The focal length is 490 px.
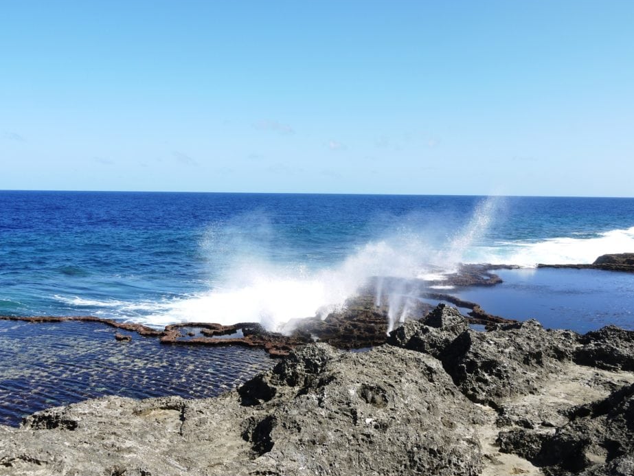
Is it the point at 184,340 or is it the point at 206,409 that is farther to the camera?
the point at 184,340

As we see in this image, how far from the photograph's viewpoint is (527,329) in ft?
47.3

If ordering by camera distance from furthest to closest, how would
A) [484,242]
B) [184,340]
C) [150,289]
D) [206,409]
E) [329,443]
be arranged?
[484,242], [150,289], [184,340], [206,409], [329,443]

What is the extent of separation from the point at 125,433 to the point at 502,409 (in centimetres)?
787

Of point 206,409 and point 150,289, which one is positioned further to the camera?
point 150,289

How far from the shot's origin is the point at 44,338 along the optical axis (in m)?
20.4

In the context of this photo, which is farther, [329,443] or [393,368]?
[393,368]

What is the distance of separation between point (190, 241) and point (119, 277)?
67.5ft

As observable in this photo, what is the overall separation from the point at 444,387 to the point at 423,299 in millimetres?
19218

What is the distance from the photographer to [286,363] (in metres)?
11.4

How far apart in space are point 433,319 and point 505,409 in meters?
5.28

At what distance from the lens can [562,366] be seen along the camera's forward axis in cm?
1396

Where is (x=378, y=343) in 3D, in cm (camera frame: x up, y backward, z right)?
(-447, -2066, 261)

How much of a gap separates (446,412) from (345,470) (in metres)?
3.07

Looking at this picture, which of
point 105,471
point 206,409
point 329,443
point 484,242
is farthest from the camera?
point 484,242

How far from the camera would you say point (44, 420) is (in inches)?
335

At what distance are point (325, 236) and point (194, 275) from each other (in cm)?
3080

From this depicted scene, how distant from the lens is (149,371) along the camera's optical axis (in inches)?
664

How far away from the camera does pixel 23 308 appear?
26089 millimetres

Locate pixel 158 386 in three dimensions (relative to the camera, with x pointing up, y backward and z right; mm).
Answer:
(-4719, -15563, -5041)

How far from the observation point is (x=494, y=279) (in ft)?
119

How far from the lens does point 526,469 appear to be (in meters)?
8.52

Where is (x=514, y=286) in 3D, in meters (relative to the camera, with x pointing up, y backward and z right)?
(-3.44, -34.88, 14.09)
